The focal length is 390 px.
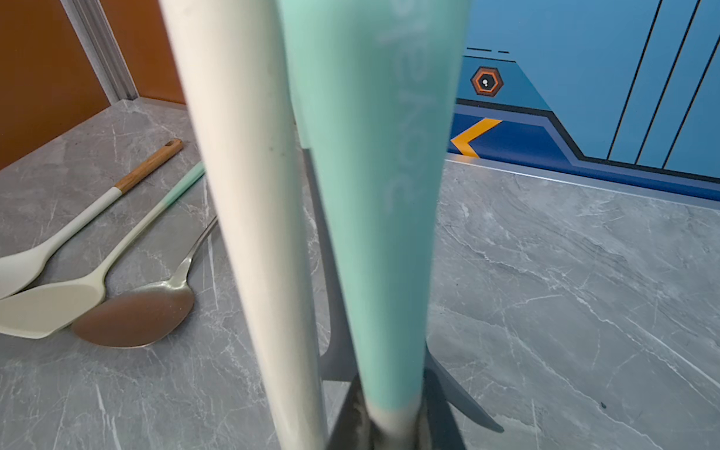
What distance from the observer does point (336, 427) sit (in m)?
0.082

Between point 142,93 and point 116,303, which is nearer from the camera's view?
point 116,303

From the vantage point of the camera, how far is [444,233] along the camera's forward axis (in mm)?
500

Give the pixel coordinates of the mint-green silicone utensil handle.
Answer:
[363, 249]

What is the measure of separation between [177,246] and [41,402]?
0.180 meters

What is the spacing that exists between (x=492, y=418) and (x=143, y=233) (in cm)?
46.7

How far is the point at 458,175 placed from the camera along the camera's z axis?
1.896 feet

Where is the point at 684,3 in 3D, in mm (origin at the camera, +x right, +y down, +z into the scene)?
(374, -237, 393)

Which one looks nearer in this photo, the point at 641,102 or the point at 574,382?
the point at 574,382

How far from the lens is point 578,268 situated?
44.8cm

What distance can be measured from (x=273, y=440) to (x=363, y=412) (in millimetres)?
317

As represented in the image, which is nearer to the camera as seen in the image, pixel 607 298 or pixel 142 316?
pixel 607 298

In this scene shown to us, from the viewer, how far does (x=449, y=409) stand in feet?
0.275

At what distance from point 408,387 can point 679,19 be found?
55.3 centimetres

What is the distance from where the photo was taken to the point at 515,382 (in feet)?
1.220

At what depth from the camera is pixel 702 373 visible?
0.358 m

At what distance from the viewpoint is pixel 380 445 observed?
0.085 metres

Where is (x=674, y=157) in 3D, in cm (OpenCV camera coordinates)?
(44.4, -8.8, 51.0)
